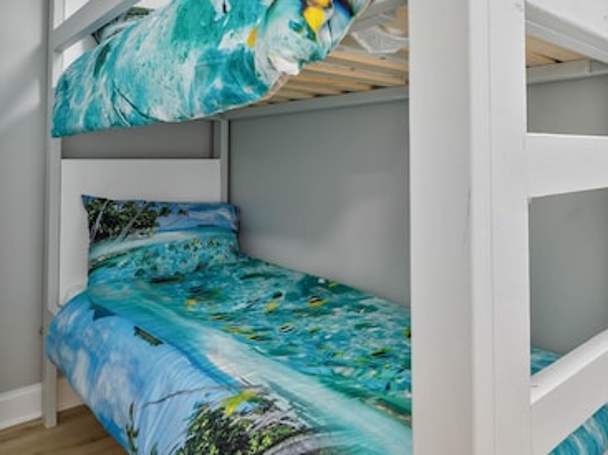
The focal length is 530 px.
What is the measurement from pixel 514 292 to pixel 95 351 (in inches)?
53.1

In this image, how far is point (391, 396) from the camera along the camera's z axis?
1.10 meters

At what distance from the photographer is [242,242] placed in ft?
8.46

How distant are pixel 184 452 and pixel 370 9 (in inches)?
34.5

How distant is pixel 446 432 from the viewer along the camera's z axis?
602 millimetres

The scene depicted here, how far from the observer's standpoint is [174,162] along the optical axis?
8.20ft

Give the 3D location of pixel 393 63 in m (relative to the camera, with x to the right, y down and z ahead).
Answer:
(0.22, -0.40, 1.26)

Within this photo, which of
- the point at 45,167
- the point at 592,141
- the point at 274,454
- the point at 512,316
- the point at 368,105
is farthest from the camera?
the point at 45,167

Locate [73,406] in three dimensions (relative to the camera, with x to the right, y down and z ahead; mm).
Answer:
(-1004, 780, 2367)

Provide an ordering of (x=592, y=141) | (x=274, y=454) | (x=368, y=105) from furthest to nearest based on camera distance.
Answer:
(x=368, y=105)
(x=274, y=454)
(x=592, y=141)

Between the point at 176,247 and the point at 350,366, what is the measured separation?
1.22 m

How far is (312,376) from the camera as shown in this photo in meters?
1.21

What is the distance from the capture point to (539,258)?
1.38 meters

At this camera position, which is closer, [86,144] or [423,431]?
[423,431]

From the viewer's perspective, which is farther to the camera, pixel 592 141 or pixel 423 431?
pixel 592 141

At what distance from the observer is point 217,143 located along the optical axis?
2724mm

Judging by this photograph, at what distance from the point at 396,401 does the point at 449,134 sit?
670mm

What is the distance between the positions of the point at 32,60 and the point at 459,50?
2.20m

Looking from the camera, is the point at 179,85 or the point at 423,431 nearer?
the point at 423,431

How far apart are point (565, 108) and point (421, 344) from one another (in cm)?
96

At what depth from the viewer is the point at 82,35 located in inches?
76.1

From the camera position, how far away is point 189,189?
2.55 meters

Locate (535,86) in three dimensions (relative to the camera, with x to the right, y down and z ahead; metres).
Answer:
(0.61, -0.37, 1.36)
